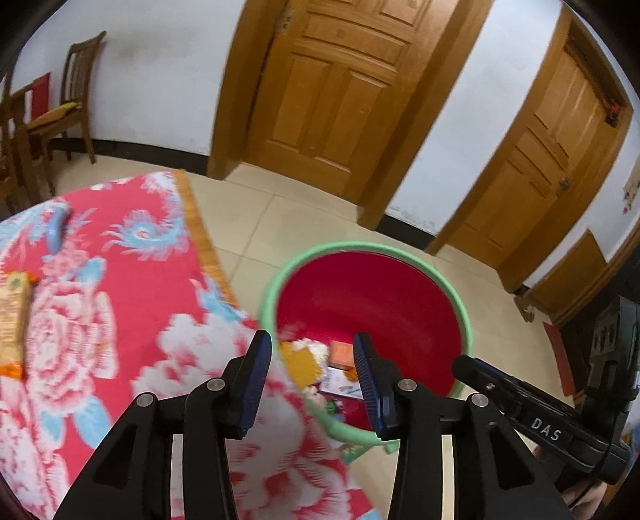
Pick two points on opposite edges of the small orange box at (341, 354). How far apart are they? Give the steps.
True span ~ 5.0 cm
Edge pixels: (340, 369), (343, 342)
Span in the image = sqrt((343 - 340)**2 + (369 - 342)**2) = 27 px
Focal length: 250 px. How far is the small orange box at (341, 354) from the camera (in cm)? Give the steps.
Depth = focal length * true span / span in the image = 250 * 5.0 / 27 = 46.3 cm
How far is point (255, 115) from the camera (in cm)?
117.6
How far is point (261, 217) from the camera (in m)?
1.132
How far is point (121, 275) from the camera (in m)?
0.163
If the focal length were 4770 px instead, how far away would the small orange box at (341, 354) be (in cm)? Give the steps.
Depth = focal length * true span / span in the image = 4770 * 5.0 / 27 = 883.3 cm
